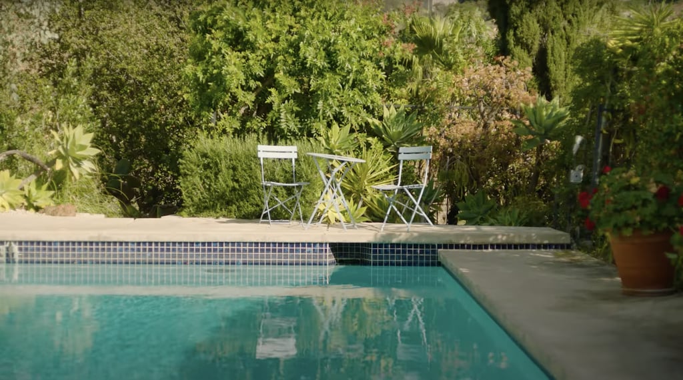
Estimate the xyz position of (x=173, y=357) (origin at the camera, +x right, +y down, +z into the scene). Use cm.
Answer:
(-90, 90, 378)

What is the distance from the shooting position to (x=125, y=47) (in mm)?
11625

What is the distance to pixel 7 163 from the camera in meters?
9.34

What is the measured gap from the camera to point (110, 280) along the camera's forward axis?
605 cm

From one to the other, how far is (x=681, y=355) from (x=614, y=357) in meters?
0.30

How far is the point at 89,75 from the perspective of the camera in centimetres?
1136

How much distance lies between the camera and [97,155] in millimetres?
10820

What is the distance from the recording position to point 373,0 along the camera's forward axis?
9711mm

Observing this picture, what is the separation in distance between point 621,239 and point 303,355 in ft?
6.72

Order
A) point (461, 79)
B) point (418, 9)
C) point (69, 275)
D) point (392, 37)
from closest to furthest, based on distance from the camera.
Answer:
point (69, 275), point (461, 79), point (392, 37), point (418, 9)

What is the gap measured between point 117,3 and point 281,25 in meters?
4.98

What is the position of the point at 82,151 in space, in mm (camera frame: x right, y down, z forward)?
(-3178, -479, 8641)

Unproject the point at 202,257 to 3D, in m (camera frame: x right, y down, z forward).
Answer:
(-1.30, 0.63, 6.60)

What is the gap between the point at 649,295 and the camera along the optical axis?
4.26m

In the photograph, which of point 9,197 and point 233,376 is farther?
point 9,197

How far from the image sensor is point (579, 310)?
13.1 feet

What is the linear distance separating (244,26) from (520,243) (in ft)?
14.0

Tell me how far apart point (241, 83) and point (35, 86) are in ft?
14.9

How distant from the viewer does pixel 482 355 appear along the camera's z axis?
12.5ft

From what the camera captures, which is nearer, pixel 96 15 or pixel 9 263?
pixel 9 263

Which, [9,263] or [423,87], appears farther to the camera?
[423,87]

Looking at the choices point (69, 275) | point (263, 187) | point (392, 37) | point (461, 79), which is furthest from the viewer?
point (392, 37)

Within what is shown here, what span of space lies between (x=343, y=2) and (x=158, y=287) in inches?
193
